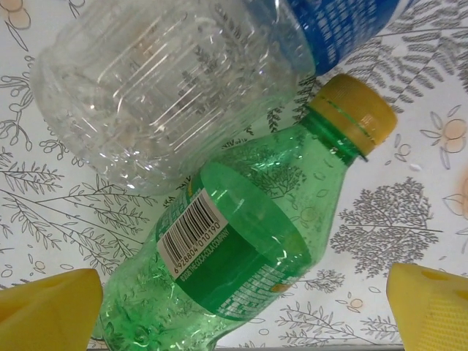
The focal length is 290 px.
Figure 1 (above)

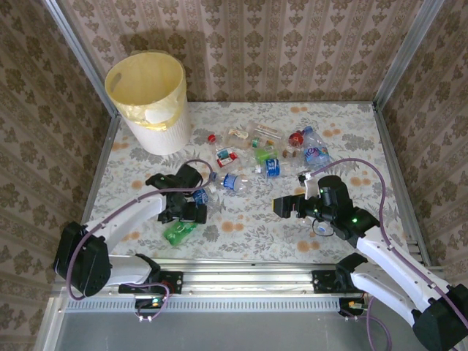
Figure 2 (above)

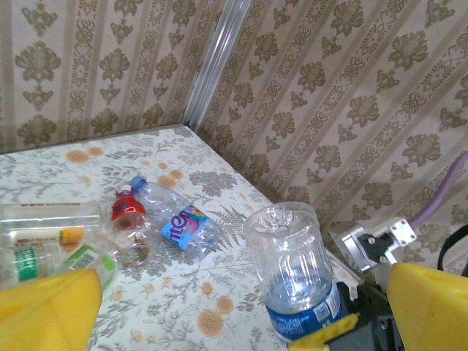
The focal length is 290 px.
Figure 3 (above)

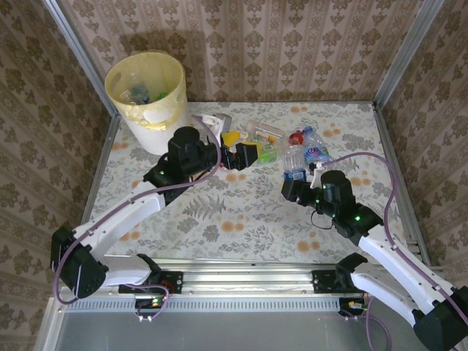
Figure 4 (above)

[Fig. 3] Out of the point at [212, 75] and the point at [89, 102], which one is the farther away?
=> point at [212, 75]
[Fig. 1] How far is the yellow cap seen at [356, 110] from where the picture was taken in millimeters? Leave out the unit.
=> 94
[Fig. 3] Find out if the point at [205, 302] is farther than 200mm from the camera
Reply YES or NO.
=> YES.
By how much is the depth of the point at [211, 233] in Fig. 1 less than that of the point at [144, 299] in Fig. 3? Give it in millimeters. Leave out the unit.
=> 314
